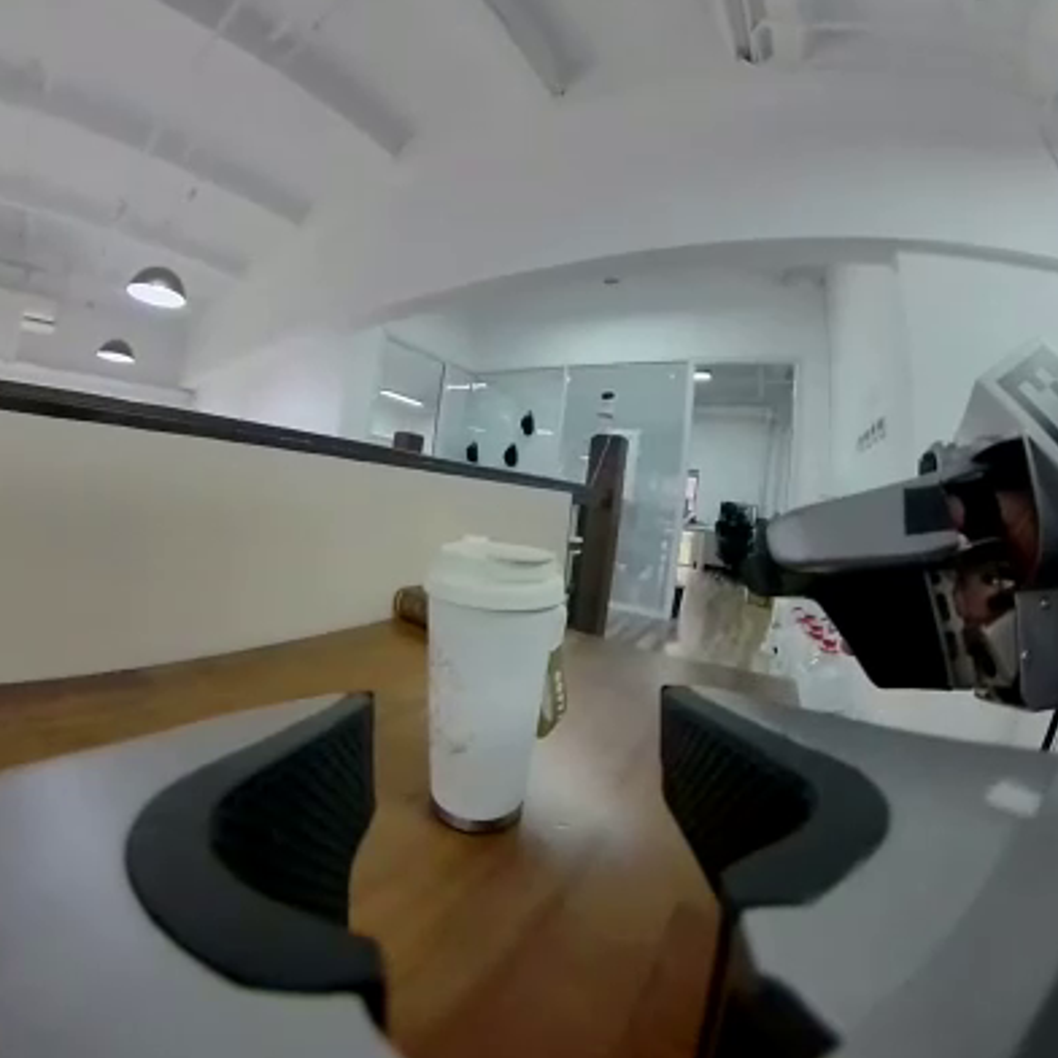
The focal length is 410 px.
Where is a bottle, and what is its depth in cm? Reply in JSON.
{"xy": [487, 692], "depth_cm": 22.1}
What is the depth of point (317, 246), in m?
3.172
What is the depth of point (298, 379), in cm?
323.8
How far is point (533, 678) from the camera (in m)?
0.233
